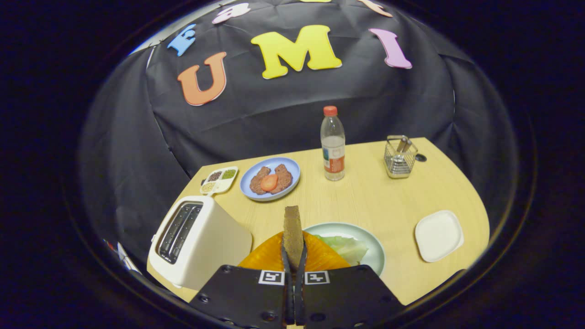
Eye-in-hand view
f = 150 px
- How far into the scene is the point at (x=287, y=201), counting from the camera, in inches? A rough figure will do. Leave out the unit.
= 16
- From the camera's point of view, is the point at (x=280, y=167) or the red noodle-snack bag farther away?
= Not in frame
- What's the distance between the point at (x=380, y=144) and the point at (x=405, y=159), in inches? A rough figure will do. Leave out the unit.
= 9
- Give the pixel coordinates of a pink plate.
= Not in this picture
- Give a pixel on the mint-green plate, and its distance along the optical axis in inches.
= (x=372, y=242), 8 in
